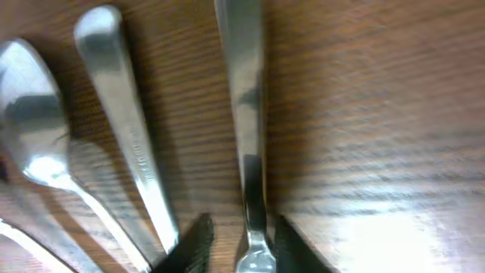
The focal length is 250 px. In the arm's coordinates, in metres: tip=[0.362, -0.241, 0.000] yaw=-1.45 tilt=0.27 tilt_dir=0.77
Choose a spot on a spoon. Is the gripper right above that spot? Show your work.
Spoon: pixel (31, 130)
Where the gripper would land: (243, 215)
Offset right in the picture ≈ -0.092 m
Offset up in the picture ≈ 0.033 m
Picture right, in the arm's axes = (cos(yaw), sin(yaw)) = (cos(-1.45), sin(-1.45)) = (0.121, -0.993)
Picture up, in the arm's axes = (-sin(yaw), cos(yaw)) = (0.993, 0.121)
Move = offset right · picture right + offset up · picture up = -0.092 · (0.121, -0.993) + 0.033 · (0.993, 0.121) = (0.022, 0.095) m
Target = tip + move = (0.362, -0.241) + (0.022, 0.095) = (0.384, -0.146) m
Length of the move = √(0.022² + 0.095²) = 0.098 m
Lined up (within 0.02 m)? 0.098 ≥ 0.02, so no
